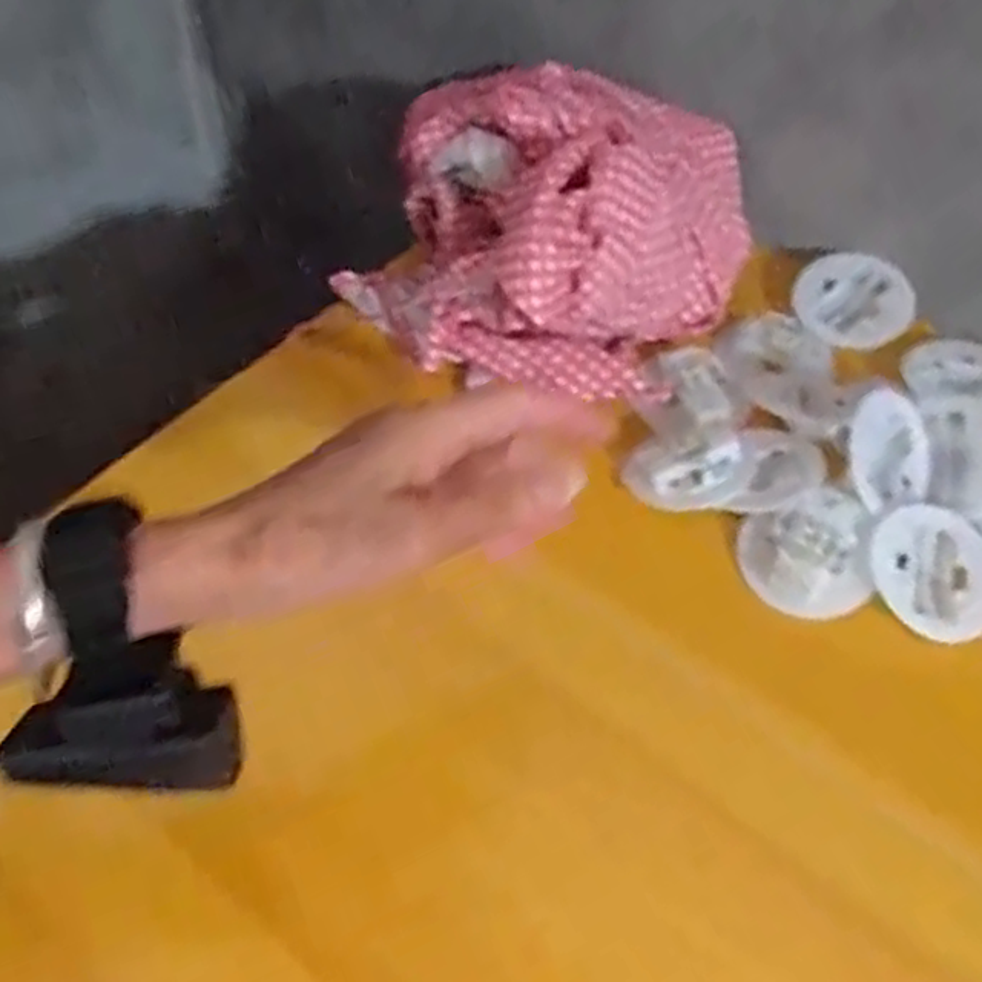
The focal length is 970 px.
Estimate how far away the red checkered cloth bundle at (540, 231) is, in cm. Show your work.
Endpoints: (402, 127), (743, 266)
Real size: about 20.9 cm
Apparent size = sqrt((743 - 402)^2 + (266 - 127)^2) = 368 px
Distance = focal length * real size / apparent size = 970 * 20.9 / 368 = 55.1 cm
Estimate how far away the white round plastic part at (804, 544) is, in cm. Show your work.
Endpoints: (735, 552), (868, 552)
Real size: about 6.4 cm
Apparent size = 868 - 735 = 133 px
Distance = focal length * real size / apparent size = 970 * 6.4 / 133 = 46.7 cm
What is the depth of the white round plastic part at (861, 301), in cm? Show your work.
Endpoints: (790, 301), (916, 301)
Real size: about 7.5 cm
Apparent size = 916 - 790 = 126 px
Distance = focal length * real size / apparent size = 970 * 7.5 / 126 = 57.7 cm
